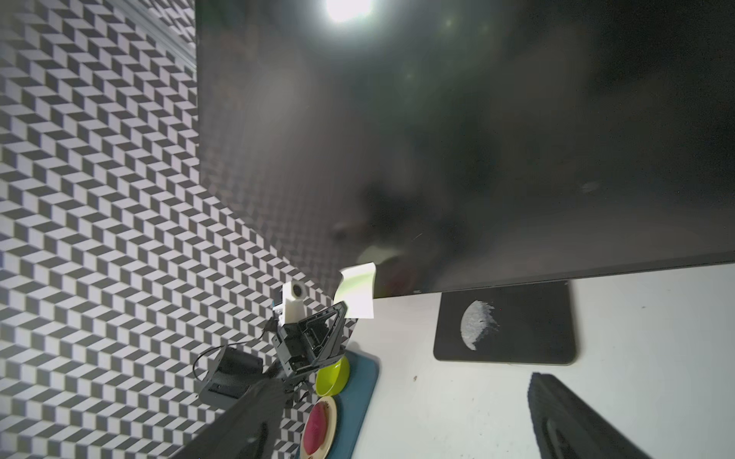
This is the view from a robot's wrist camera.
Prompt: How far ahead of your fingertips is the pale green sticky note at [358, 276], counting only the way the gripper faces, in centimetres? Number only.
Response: 26.2

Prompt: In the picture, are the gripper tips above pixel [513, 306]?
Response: No

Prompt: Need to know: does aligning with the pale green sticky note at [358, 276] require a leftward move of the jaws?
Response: Yes

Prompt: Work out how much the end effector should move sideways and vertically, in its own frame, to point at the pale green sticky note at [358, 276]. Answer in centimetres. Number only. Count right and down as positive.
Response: [-3.5, 13.7]

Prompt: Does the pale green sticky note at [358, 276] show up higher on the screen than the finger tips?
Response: Yes

